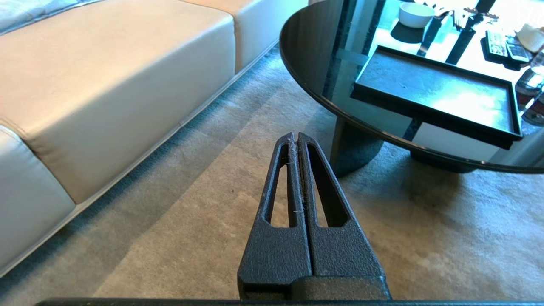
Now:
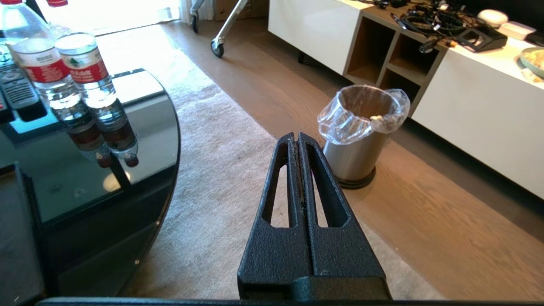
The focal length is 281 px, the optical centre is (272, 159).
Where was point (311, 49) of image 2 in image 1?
hidden
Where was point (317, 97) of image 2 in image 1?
hidden
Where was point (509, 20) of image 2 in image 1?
out of view
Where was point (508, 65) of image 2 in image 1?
out of view
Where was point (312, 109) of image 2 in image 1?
hidden
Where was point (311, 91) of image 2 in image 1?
hidden
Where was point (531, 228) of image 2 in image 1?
out of view
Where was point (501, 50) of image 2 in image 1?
out of view
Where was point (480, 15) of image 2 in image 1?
out of view
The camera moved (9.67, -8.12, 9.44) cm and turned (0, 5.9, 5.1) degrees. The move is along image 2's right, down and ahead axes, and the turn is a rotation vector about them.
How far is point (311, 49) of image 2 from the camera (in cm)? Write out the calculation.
Match in image 1: hidden, so can't triangulate
Depth ≈ 145.6 cm
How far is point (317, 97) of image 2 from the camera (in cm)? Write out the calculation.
Match in image 1: hidden, so can't triangulate
Depth ≈ 140.5 cm
